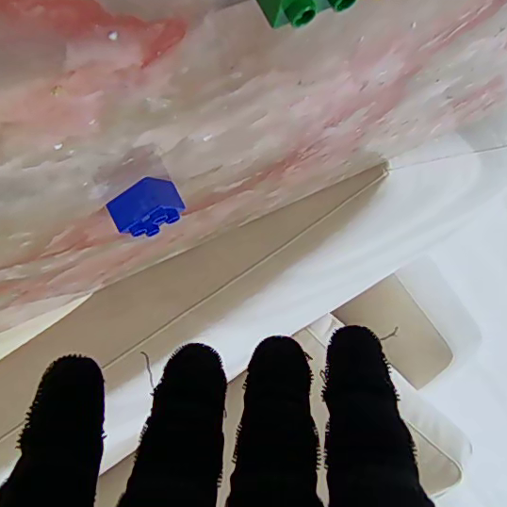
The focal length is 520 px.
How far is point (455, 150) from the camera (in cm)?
65.1
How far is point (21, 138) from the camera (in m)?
0.19
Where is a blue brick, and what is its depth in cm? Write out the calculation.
Location: (151, 205)
Endpoints: (117, 227), (176, 189)
Size in pixels = √((176 - 117)² + (227 - 189)²) = 70 px
Physical size ≈ 4.1 cm
Depth = focal length × physical size / size in pixels = 520 × 4.1 / 70 = 30.5 cm
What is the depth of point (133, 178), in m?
0.28
